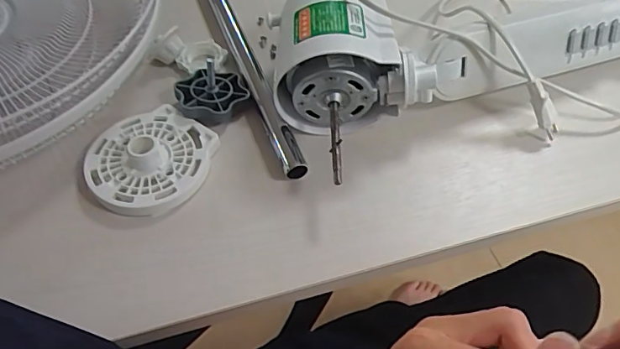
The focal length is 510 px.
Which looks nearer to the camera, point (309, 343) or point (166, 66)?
point (166, 66)

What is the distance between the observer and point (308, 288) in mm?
435

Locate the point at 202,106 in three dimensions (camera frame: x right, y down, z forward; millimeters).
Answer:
(-107, -67, 506)

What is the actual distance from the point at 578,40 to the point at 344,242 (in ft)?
1.08

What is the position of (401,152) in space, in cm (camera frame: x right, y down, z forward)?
(9.4, -2.3, 51.6)

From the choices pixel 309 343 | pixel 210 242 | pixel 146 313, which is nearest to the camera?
pixel 146 313

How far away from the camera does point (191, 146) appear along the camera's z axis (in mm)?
494

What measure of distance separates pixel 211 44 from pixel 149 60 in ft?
0.23

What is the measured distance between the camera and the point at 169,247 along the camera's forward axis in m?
0.45

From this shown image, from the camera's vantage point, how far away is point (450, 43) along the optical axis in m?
0.49

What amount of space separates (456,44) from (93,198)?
0.37 metres

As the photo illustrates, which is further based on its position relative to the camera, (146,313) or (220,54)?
(220,54)

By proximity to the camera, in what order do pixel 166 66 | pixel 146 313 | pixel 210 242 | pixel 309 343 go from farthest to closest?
pixel 309 343 > pixel 166 66 > pixel 210 242 > pixel 146 313

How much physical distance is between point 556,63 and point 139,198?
17.63 inches

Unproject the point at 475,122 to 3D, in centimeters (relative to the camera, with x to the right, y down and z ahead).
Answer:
(17.6, -5.6, 53.7)

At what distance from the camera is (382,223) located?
463 millimetres

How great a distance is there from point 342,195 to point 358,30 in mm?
153

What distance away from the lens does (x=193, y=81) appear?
52.8 cm

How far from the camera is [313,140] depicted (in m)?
0.52

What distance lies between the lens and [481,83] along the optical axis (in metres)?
0.52

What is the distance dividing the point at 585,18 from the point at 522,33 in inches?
2.87

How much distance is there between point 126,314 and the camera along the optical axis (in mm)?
405

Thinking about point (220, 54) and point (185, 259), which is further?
point (220, 54)
